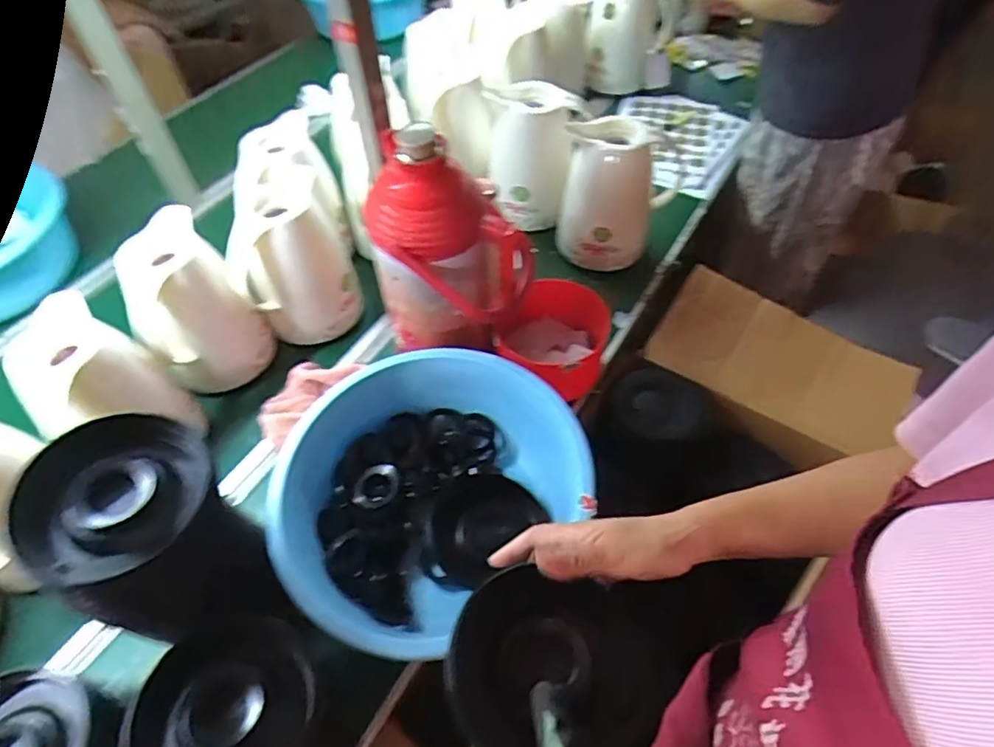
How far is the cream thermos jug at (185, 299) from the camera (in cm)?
86.2
